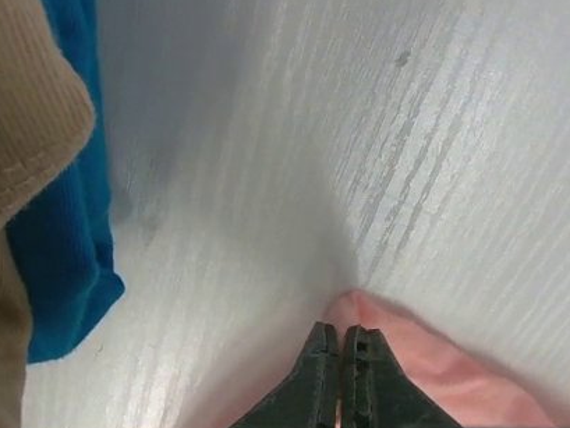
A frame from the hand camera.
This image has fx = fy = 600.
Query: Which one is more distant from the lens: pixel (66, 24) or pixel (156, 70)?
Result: pixel (156, 70)
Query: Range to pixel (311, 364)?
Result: Approximately 0.108 metres.
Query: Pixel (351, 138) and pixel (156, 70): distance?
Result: Looks like 0.041 metres.
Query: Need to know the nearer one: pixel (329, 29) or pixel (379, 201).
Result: It looks like pixel (329, 29) is nearer.
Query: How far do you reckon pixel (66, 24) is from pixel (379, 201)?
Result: About 0.073 metres apart.
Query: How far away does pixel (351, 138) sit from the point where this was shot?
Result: Roughly 0.131 metres.
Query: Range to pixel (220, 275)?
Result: The camera is 0.149 metres from pixel (220, 275).
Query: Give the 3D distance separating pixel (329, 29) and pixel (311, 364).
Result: ~0.064 metres
